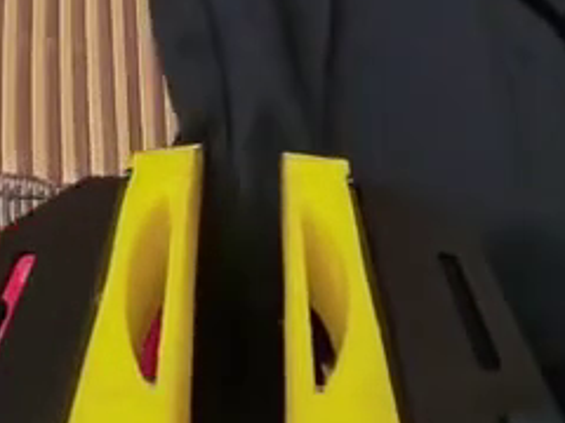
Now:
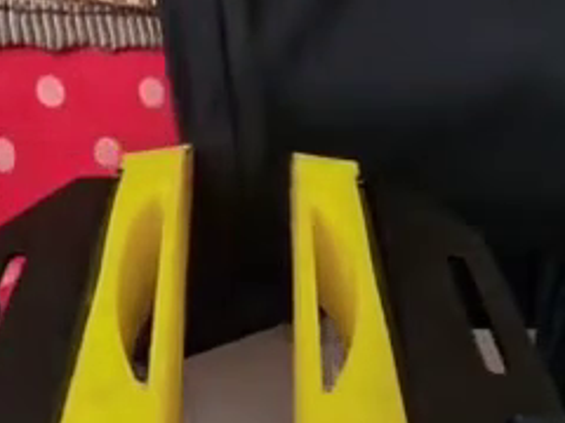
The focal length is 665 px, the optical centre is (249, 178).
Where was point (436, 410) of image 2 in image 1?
on the gripper
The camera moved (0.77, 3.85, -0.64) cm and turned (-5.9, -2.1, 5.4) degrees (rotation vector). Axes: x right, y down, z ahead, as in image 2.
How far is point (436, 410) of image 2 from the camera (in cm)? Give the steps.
Same point in image 1: it moves with the camera, so can't triangulate
Depth ≈ 7.8 cm
